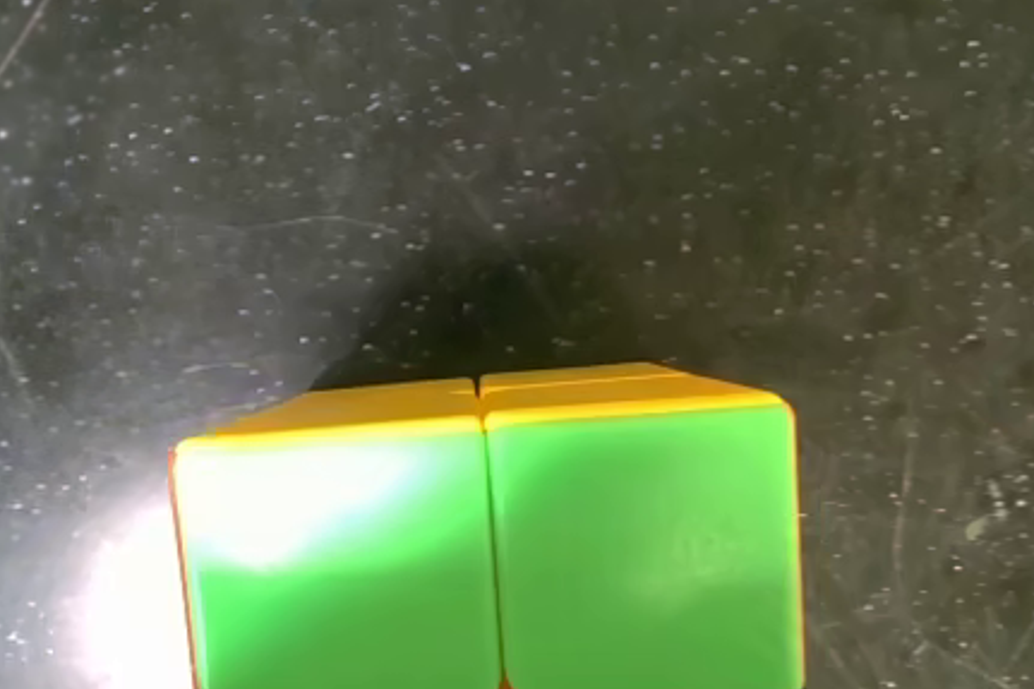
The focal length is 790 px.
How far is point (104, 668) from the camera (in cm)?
10.9
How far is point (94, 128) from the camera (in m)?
0.102
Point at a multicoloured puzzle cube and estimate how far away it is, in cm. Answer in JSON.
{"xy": [495, 560], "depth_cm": 7.1}
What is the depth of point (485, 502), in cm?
7.0
